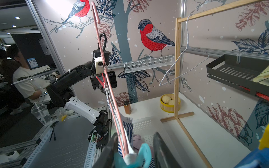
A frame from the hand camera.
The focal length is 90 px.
How far back from the lens is the point at (204, 36)?
Options: 25.5 inches | 13.5 inches
25.5 inches
Depth-wise, the point at (191, 32) or the point at (229, 84): which comes first?
Options: the point at (191, 32) | the point at (229, 84)
the point at (229, 84)
Using depth, how far is the point at (229, 84) from the point at (217, 105)?
Options: 12.9 inches | 6.5 inches
12.9 inches
Distance of the point at (134, 8) from the lens?
Options: 14.0 inches | 27.9 inches | 7.0 inches | 3.5 inches
27.9 inches
Find the depth of the point at (172, 55).
Options: 34.2 inches | 18.6 inches
34.2 inches
Estimate the distance between the camera and the point at (217, 105).
Options: 44.8 inches | 25.8 inches | 14.8 inches | 8.5 inches
25.8 inches
Work out how far the point at (177, 100) is from the camera's viewpoint.
Options: 36.4 inches | 76.5 inches | 52.8 inches | 25.2 inches
25.2 inches
